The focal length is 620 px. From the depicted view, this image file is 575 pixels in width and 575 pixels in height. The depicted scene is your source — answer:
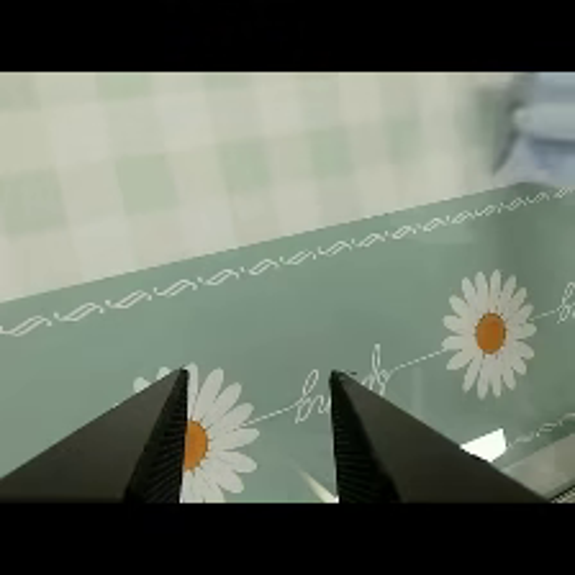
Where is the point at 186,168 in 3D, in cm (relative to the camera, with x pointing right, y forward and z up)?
(-5.9, 44.4, 9.3)

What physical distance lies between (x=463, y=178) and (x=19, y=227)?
0.38m

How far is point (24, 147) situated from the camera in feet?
1.30

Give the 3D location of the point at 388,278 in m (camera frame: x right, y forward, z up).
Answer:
(0.103, 0.525, 0.016)

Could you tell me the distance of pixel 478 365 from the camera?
574 millimetres

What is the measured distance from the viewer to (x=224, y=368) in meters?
0.46

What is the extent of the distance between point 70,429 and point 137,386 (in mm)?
52

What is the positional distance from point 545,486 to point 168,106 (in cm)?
50.7

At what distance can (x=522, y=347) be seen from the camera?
599mm

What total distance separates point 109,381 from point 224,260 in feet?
0.39

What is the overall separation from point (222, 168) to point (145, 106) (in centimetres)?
6.9

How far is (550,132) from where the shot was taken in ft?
1.99

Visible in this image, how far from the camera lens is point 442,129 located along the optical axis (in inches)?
21.56

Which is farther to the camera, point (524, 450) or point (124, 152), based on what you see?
point (524, 450)

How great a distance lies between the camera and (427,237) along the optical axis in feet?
1.78

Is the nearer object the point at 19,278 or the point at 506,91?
the point at 19,278

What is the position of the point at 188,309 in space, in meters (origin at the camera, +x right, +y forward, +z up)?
(-0.057, 0.447, -0.009)

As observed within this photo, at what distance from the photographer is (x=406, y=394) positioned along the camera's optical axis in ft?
1.76

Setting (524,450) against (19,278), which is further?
(524,450)

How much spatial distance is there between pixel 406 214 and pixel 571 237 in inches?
8.22

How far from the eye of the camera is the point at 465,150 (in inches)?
22.05
